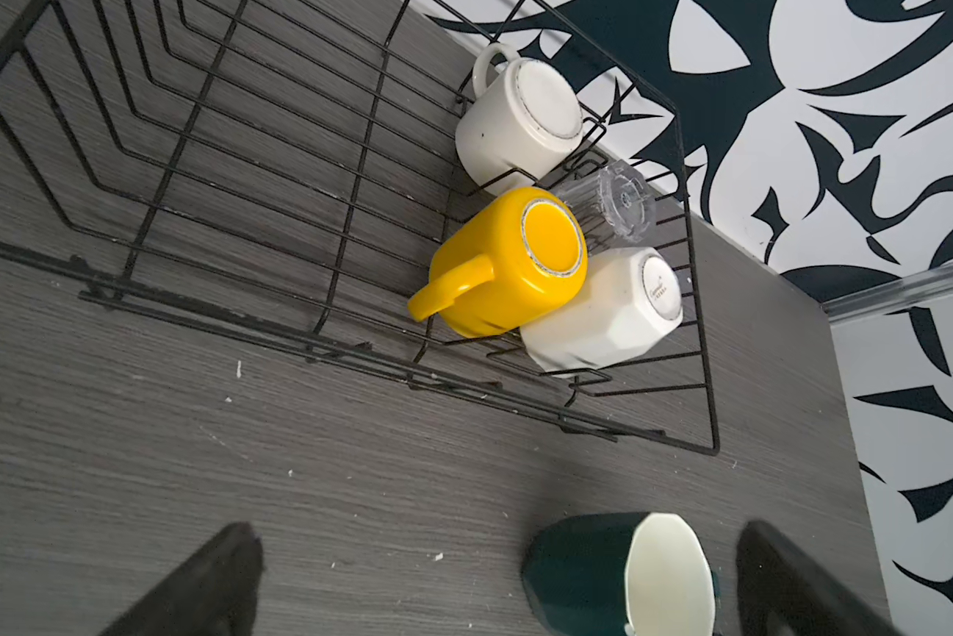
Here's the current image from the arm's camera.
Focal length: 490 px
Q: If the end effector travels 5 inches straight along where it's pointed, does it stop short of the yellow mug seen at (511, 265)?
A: Yes
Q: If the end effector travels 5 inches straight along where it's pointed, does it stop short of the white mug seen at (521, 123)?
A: Yes
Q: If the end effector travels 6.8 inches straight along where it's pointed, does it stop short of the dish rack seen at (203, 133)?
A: Yes
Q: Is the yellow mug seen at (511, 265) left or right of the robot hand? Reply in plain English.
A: For alignment with the yellow mug seen at (511, 265), the direction of travel is right.
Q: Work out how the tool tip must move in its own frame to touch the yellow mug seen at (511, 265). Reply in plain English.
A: Using the gripper's own axes, the move from the fingertips to the yellow mug seen at (511, 265) is 0.5 inches right, 1.6 inches down and 8.0 inches forward.
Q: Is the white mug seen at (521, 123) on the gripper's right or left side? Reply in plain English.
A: The lateral correction needed for the white mug seen at (521, 123) is to the right.
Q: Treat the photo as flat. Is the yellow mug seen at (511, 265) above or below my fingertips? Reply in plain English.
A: In the photo, the yellow mug seen at (511, 265) is above the fingertips.
